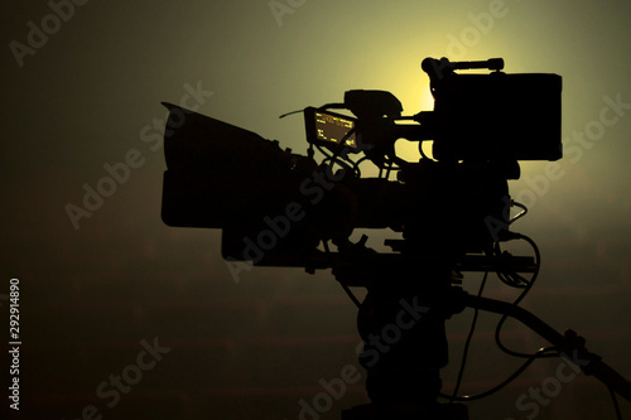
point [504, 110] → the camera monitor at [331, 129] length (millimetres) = 309
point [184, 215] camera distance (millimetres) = 1158
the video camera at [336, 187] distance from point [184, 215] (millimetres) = 244
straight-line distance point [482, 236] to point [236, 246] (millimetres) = 404
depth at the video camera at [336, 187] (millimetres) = 1196
